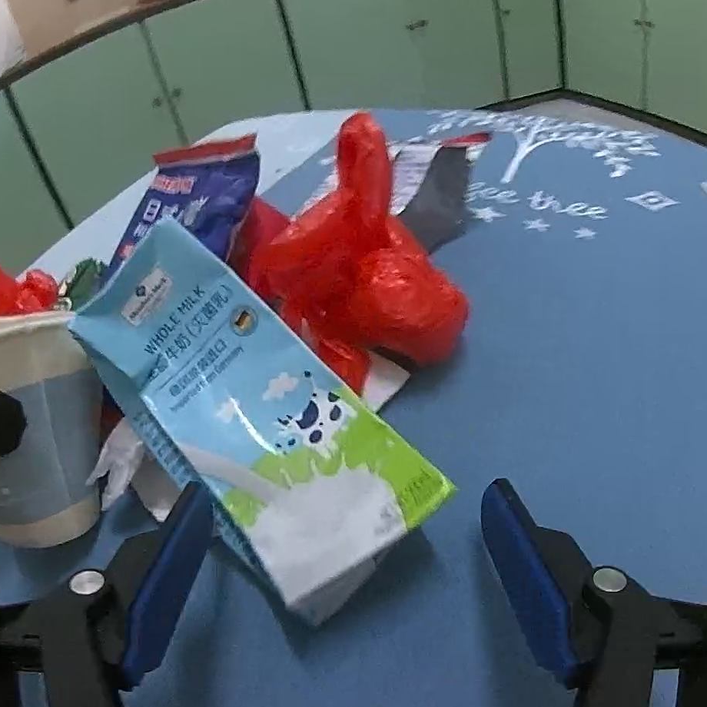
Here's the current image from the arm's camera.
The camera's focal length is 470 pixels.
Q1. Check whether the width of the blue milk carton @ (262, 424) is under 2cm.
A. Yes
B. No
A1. B

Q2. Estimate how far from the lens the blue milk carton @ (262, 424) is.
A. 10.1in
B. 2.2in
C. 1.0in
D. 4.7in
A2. D

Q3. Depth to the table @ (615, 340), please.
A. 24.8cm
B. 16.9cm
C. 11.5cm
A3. B

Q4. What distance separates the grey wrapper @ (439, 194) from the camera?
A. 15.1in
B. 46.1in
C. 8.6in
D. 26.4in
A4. C

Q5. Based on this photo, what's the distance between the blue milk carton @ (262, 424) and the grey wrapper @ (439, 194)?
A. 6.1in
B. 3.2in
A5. A

